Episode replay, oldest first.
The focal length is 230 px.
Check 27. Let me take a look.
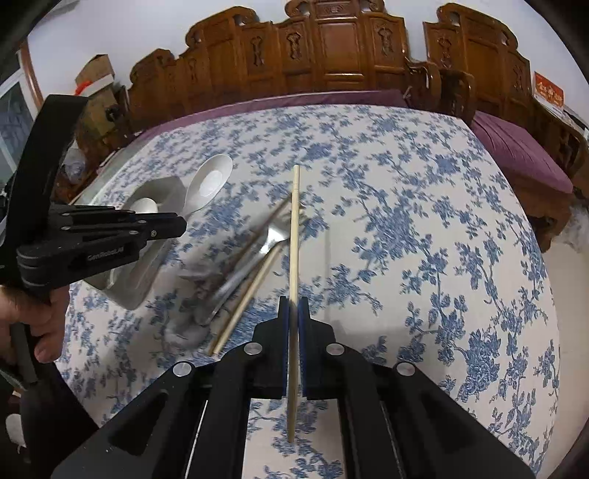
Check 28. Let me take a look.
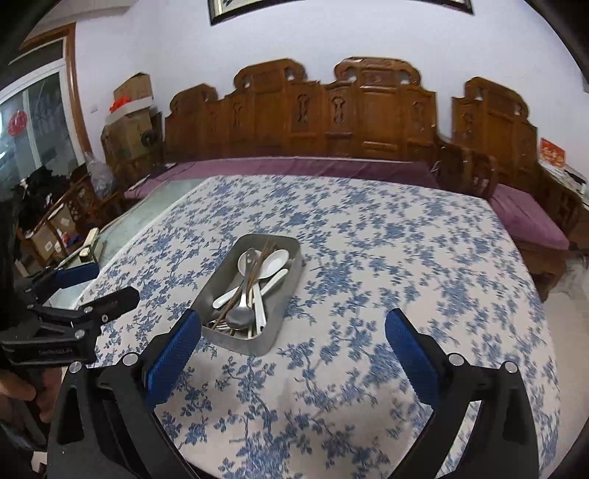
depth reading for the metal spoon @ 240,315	12.1in
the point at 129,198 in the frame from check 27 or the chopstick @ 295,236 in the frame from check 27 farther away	The point at 129,198 in the frame from check 27
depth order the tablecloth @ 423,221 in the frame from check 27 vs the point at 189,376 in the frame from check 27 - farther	The tablecloth @ 423,221 in the frame from check 27
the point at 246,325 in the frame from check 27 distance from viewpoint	8.1in
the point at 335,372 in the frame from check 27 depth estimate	2.8in
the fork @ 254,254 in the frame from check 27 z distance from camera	10.1in
